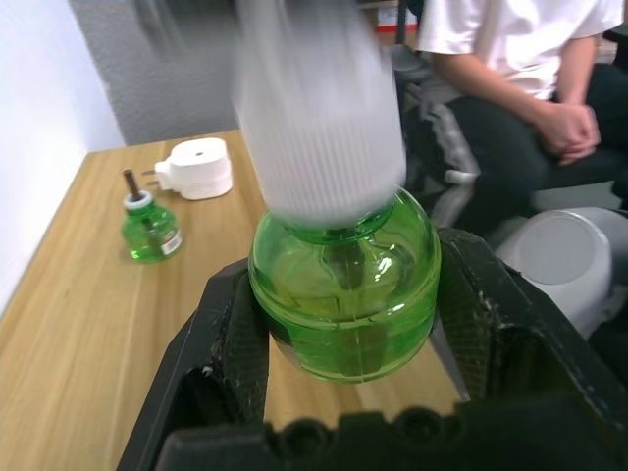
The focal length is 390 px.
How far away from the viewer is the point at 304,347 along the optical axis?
8.3 cm

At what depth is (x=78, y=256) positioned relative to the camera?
337 mm

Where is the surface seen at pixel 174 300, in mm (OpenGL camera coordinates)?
(-106, -49, -288)

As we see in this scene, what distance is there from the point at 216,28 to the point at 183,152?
0.35 meters

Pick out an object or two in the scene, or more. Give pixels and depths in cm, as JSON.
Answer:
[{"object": "heater", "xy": [196, 167], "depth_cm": 37.1}, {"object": "old bottle", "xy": [150, 228], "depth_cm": 31.1}, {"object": "new bottle", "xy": [343, 294], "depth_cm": 7.5}]

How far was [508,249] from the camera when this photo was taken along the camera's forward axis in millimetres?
322

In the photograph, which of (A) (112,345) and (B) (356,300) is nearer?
(B) (356,300)

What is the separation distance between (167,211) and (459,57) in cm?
79.5

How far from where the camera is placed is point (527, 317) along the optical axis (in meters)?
0.06

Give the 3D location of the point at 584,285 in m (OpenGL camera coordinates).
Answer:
(0.194, -0.036, -0.276)

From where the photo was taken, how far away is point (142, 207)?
30.5cm

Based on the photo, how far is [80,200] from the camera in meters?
0.42

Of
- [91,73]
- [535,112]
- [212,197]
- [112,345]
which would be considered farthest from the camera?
[535,112]

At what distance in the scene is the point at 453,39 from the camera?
2.776ft

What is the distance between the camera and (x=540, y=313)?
0.213ft

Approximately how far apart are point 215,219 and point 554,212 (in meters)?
0.29

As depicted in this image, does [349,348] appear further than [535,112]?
No

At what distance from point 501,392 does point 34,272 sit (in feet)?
1.23
